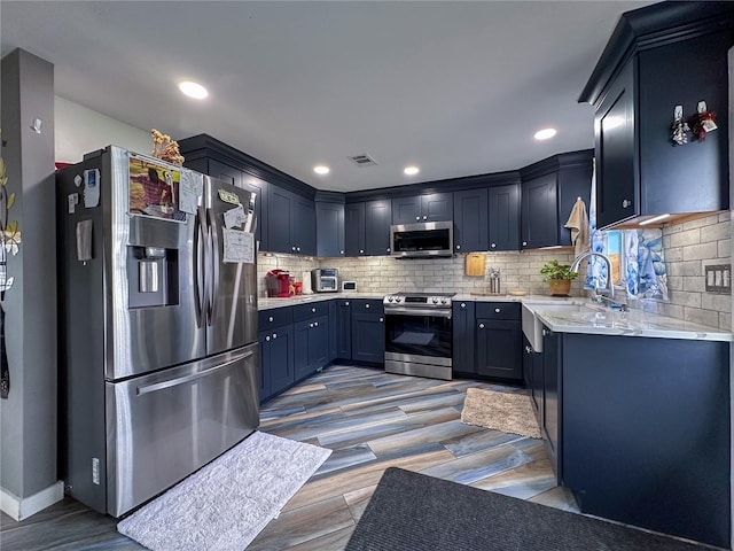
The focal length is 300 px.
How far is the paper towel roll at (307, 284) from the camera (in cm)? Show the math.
Opposite edges: (305, 271), (307, 294)
Actual size ≈ 33.8 cm
Size in the image = √((307 − 305)² + (294 − 271)²) = 23 px
Distance from the camera = focal length × actual size / size in the image = 300 × 33.8 / 23 = 440.9 cm
